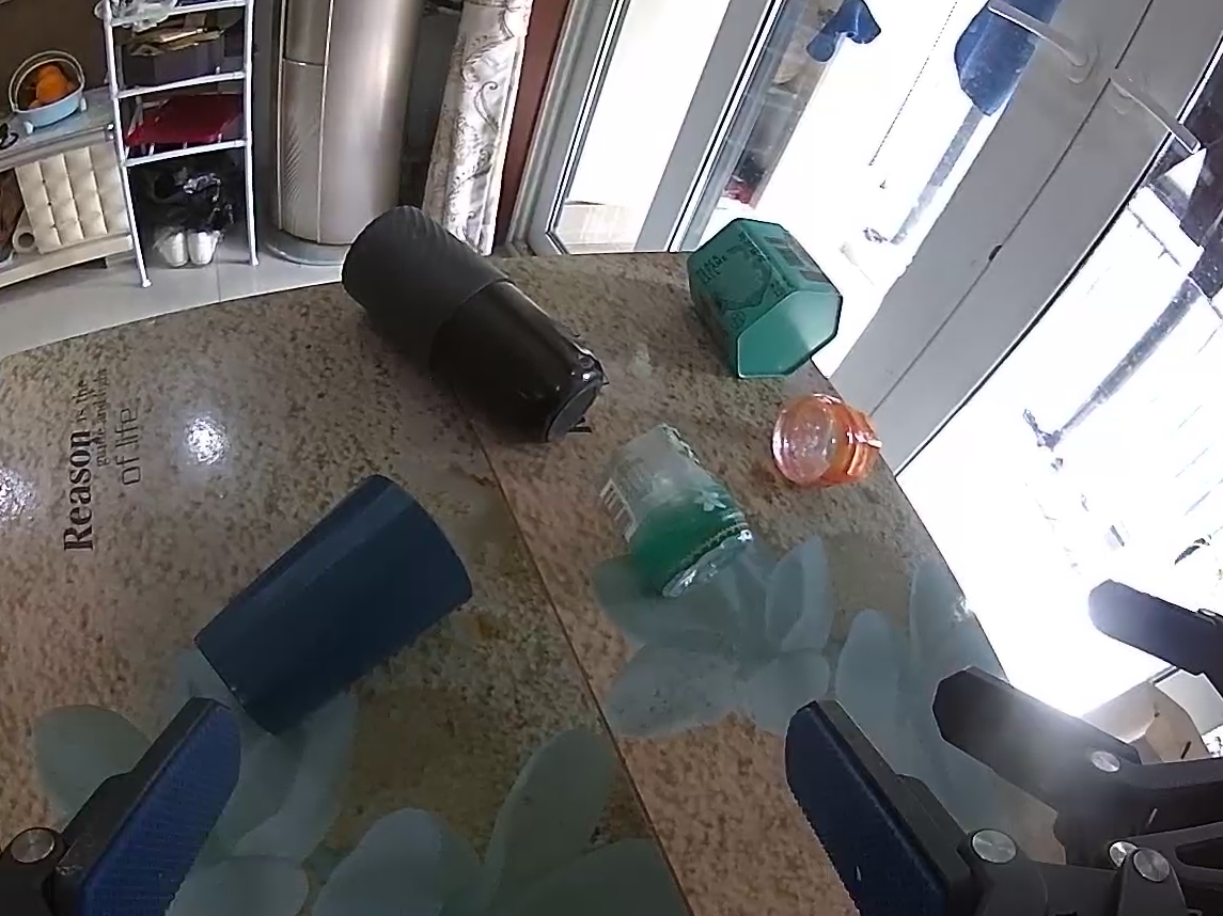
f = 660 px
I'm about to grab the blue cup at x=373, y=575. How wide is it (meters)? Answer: Side to side, the width of the blue cup at x=373, y=575 is about 0.063 meters.
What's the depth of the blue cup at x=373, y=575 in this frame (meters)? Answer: Relative to the camera, the blue cup at x=373, y=575 sits at a depth of 0.268 meters.
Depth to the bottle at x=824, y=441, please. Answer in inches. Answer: The bottle at x=824, y=441 appears at a camera distance of 15.7 inches.
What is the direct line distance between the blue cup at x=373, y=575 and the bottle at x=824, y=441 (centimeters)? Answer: The actual distance between the blue cup at x=373, y=575 and the bottle at x=824, y=441 is close to 30.1 centimeters.
